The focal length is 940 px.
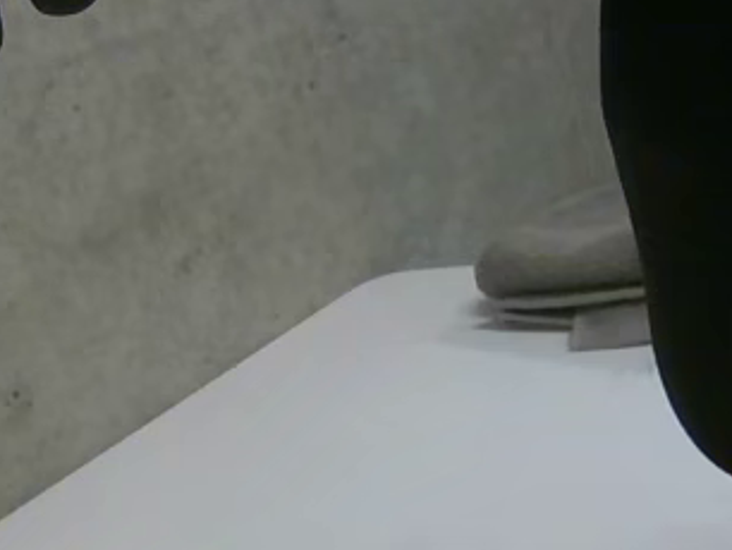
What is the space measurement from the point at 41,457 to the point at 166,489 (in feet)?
0.434

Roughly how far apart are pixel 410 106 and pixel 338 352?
0.395 m

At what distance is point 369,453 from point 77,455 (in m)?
0.266

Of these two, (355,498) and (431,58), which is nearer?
(355,498)

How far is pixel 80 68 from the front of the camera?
0.747 m

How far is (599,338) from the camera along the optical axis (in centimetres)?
64.6

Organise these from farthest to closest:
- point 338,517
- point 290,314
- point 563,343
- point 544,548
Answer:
point 290,314 → point 563,343 → point 338,517 → point 544,548

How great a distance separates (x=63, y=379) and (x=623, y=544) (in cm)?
45.4

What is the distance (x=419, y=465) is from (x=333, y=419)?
116mm

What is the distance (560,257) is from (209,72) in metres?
0.369

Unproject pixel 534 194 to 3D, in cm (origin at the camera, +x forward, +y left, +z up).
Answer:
(130.0, -22.0, 10.4)

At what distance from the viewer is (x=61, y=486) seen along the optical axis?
2.261 ft

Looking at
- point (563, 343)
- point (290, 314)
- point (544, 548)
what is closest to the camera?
point (544, 548)

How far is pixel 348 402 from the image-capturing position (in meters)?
0.679

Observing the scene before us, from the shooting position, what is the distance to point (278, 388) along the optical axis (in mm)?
753

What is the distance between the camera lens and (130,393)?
76.3cm

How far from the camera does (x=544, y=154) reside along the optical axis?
52.08 inches

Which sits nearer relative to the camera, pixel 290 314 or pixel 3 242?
pixel 3 242

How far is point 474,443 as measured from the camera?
559 mm

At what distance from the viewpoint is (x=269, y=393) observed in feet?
2.476

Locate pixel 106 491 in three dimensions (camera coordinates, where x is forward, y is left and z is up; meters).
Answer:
(0.650, 0.186, -0.156)

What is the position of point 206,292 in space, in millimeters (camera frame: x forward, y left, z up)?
(837, 144, -17)

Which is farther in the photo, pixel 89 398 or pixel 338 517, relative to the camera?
pixel 89 398
